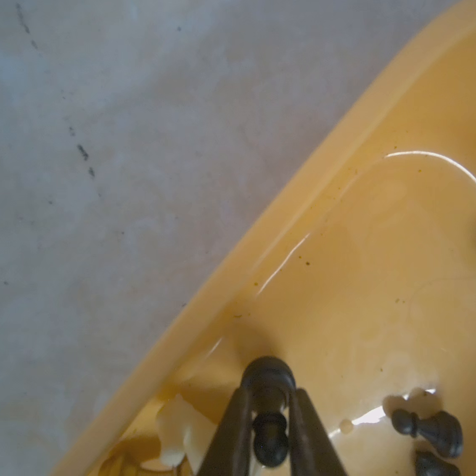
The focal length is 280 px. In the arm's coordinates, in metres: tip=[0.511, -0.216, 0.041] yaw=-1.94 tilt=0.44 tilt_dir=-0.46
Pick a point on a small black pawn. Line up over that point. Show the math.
Small black pawn: at (441, 431)
Going straight down, the gripper lands at: (259, 392)
Error right in the picture ≈ 0.073 m
Error up in the picture ≈ -0.023 m
Picture right, in the arm's axes = (cos(yaw), sin(yaw)) = (cos(-1.94), sin(-1.94)) = (-0.361, -0.933)
Picture up, in the arm's axes = (-sin(yaw), cos(yaw)) = (0.933, -0.361)
Move = error right × picture right + error up × picture up = 0.073 × (-0.361, -0.933) + (-0.023) × (0.933, -0.361) = (-0.048, -0.060) m
New position = tip + move = (0.511, -0.216) + (-0.048, -0.060) = (0.463, -0.276) m
Distance to move = √((-0.048)² + (-0.060)²) = 0.077 m
Lined up before the move (within 0.02 m)? 0.077 ≥ 0.02, so no
